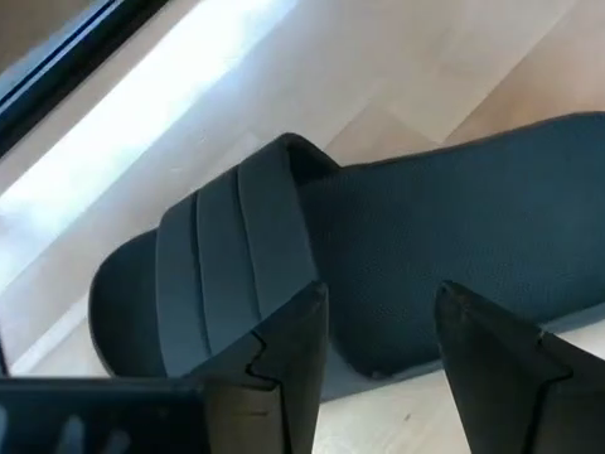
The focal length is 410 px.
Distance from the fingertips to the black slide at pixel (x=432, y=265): 1.7 inches.
